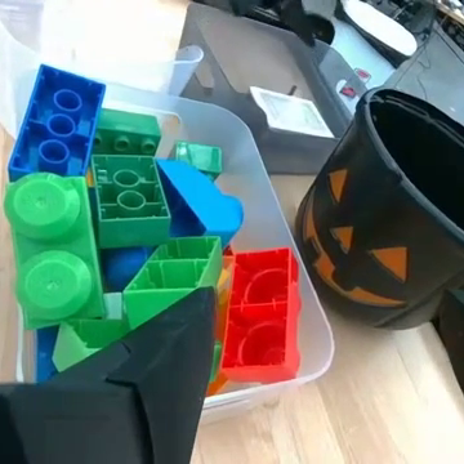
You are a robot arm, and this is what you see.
Q: I'd like to know the width of the red block @ x=261, y=353. Tell me briefly.
A: Something like 3.3 cm.
Q: Tell me the actual length of the red block @ x=261, y=353. Tell me briefly.
A: close to 6.6 cm
Q: Along the viewing direction, how far away is the small green block @ x=47, y=197? Tell me briefly.
A: Roughly 16.6 cm from the viewpoint.
Q: Estimate the physical length of the small green block @ x=47, y=197 from the picture. Tell me briefly.
A: Looks like 6.1 cm.
